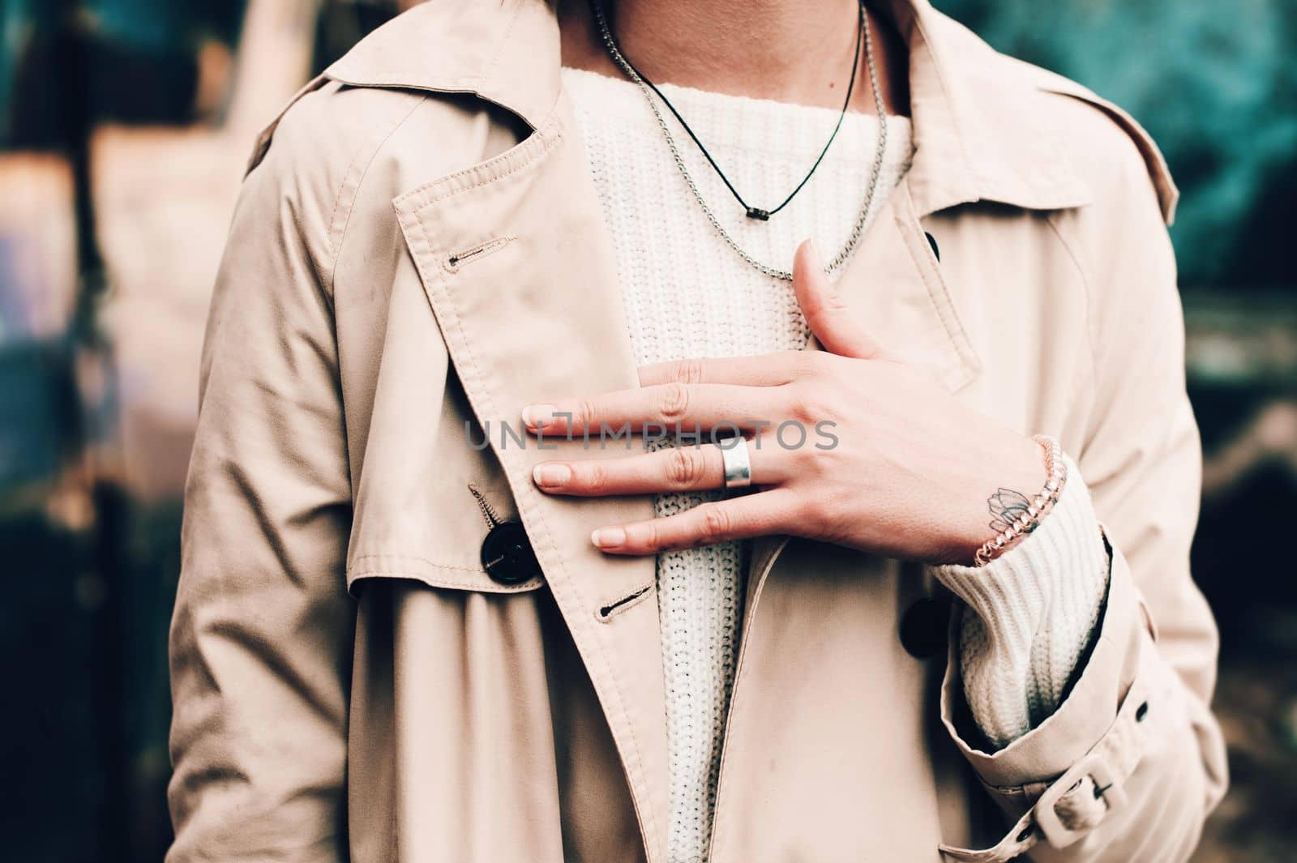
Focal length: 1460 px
[request] Measure the rose gold beaded bracelet for me, longest side. Report lengths in meters.
[reply] approximately 0.073 m
[request] In this picture, how far from the camera is the rose gold beaded bracelet, in meters?
[reply] approximately 0.761 m
[request] Roughly how far is the rose gold beaded bracelet at 1034,506 from the coat lapel at 540,352 in the actual scene, in meters?
[reply] approximately 0.269 m
